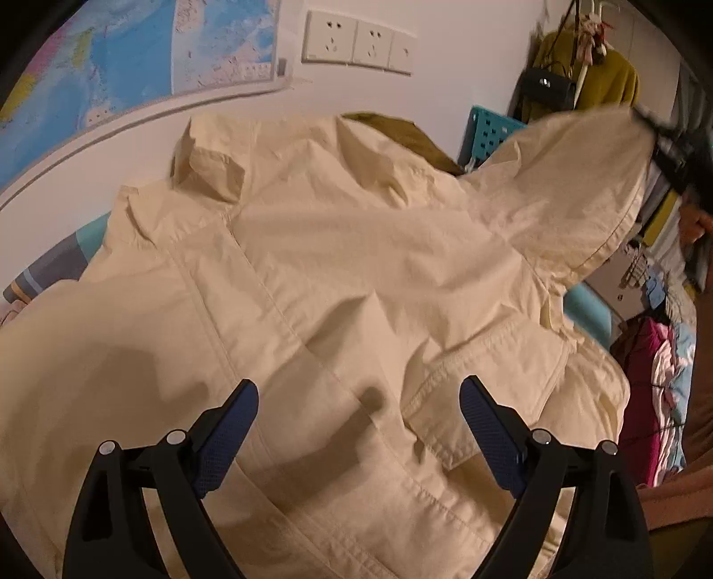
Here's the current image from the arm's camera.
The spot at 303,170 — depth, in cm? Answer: Its depth is about 22.7 centimetres.
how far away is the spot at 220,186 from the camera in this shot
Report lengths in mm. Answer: The spot at 220,186 sits about 217 millimetres away.
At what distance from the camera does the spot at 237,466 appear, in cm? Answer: Roughly 12.8 centimetres.
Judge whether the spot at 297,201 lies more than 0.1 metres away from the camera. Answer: Yep
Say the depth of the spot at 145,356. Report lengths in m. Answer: Somewhere near 0.156 metres.
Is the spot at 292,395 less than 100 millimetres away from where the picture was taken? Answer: Nope
